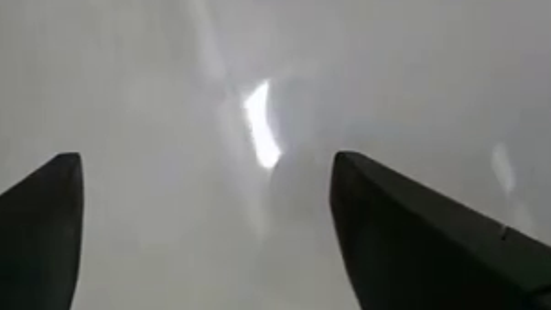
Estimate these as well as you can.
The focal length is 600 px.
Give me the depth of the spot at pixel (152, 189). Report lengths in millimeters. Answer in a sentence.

That's 302 millimeters.

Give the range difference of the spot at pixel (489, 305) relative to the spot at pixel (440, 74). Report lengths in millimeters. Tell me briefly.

Around -206 millimeters, I think.

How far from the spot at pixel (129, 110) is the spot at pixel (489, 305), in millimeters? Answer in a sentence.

That's roughly 255 millimeters.

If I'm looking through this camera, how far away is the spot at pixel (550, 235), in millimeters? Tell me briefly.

273 millimeters, roughly.

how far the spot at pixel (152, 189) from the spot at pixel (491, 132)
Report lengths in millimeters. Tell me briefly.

approx 160 millimeters

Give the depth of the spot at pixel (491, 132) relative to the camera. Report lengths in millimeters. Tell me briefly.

Around 275 millimeters.

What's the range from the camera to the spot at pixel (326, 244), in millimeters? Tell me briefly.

289 millimeters.

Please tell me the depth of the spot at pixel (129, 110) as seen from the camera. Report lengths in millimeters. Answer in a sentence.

It's 303 millimeters away.

